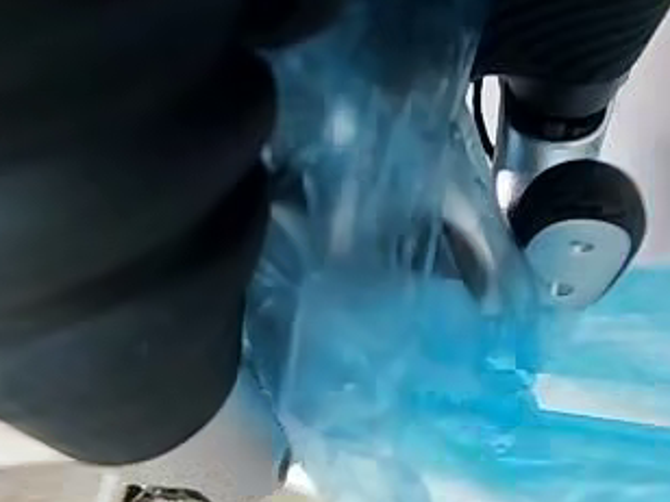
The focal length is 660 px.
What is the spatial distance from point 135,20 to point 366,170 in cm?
5.3

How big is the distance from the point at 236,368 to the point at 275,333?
17 millimetres

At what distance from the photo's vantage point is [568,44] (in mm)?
80

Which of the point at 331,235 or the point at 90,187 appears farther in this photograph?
the point at 331,235

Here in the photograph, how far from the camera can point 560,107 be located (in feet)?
0.331

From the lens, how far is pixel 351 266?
0.107m

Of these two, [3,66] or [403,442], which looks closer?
[3,66]

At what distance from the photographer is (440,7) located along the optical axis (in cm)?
7.3

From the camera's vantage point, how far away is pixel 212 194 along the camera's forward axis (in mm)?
62

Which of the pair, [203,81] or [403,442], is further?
[403,442]

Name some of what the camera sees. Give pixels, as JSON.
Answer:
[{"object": "blue bag", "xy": [594, 442]}]

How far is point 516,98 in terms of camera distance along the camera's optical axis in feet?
0.349

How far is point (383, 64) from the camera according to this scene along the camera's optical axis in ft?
0.266

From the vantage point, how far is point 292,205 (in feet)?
0.330

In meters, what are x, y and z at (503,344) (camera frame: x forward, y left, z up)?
(0.133, -0.035, -0.020)

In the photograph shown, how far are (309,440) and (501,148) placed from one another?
0.064 meters

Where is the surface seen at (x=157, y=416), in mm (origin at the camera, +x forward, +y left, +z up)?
(81, 22, -21)

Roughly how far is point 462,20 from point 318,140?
2.7cm
